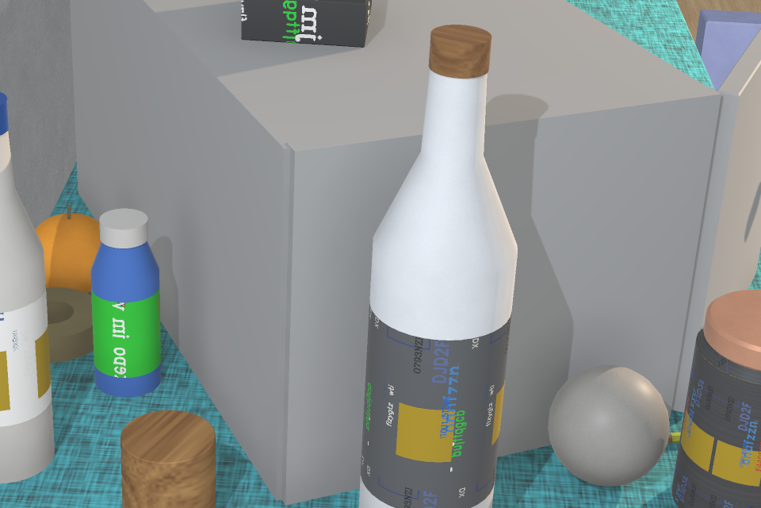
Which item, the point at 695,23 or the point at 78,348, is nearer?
the point at 78,348

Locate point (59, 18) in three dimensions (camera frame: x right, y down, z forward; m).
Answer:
(-0.473, -0.346, 2.328)

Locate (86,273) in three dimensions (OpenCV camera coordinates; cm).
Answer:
(-20.6, 1.4, 111.1)

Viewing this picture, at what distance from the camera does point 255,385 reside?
0.935 metres

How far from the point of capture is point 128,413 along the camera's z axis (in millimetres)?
1007

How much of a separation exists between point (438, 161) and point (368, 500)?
207mm

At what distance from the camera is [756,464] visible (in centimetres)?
88.8

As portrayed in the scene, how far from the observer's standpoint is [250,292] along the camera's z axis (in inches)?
36.15

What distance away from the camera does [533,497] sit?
949mm

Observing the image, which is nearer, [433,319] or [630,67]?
[433,319]

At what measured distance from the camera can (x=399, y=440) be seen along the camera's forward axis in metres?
0.846

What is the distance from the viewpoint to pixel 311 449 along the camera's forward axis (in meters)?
0.919

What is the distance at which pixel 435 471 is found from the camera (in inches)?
33.41

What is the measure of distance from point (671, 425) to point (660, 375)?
0.123ft

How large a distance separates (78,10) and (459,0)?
1.023 ft

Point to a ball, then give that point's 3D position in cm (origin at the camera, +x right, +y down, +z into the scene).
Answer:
[608, 425], at (13.2, 10.0, 92.0)

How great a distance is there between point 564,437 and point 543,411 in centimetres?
5.0

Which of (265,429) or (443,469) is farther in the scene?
(265,429)
